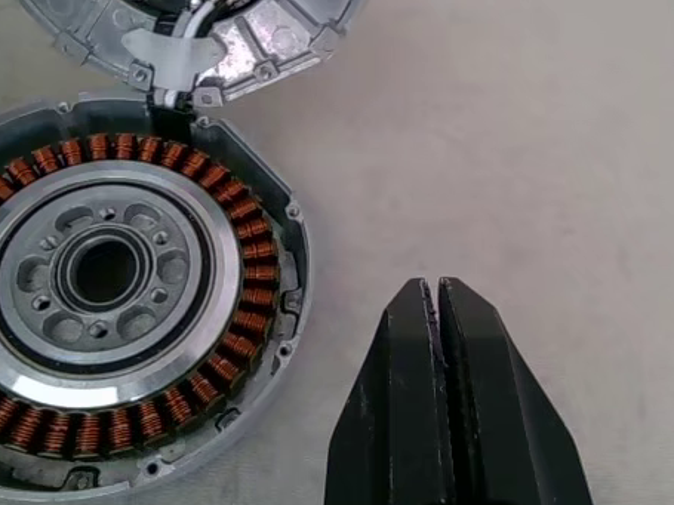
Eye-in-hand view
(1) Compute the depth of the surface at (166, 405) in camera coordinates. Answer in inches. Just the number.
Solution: 4.7
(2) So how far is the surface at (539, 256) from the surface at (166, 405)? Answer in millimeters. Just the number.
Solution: 102
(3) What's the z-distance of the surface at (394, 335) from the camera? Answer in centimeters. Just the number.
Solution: 8.2
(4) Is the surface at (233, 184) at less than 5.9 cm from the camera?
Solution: no
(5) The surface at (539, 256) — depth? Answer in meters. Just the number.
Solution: 0.158
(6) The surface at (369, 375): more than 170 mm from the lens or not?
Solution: no
